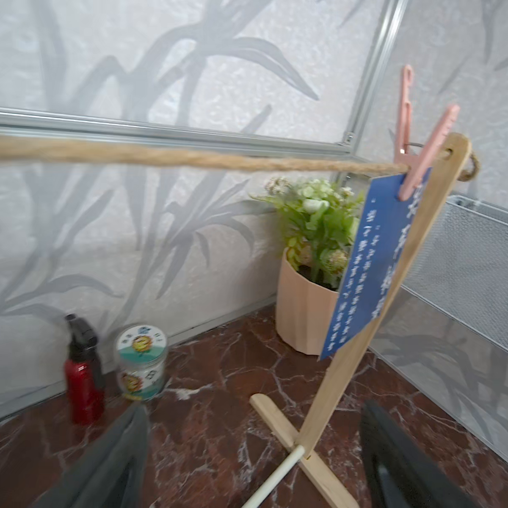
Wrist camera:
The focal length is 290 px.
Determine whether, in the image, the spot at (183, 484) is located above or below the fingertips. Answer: below
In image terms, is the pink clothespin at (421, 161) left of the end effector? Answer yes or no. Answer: no
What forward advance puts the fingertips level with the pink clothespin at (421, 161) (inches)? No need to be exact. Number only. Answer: 5
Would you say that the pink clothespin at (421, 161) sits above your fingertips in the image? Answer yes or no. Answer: yes
